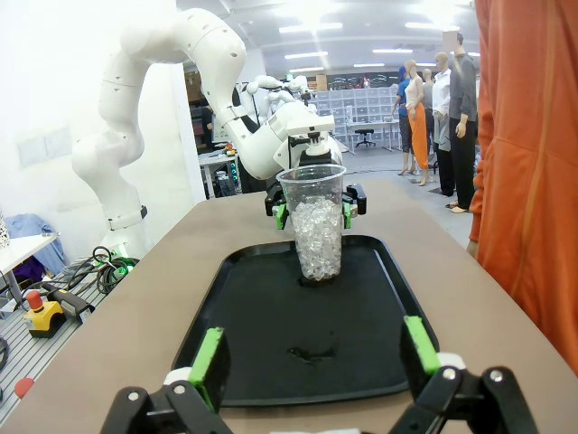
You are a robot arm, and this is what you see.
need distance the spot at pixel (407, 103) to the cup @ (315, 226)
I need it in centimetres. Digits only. 401.8
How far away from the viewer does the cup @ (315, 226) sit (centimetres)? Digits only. 40.9
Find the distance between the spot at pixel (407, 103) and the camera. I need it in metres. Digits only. 3.770
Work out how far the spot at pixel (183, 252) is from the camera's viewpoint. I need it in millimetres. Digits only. 614
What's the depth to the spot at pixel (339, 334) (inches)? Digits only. 12.5
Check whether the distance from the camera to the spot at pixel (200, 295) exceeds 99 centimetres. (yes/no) No
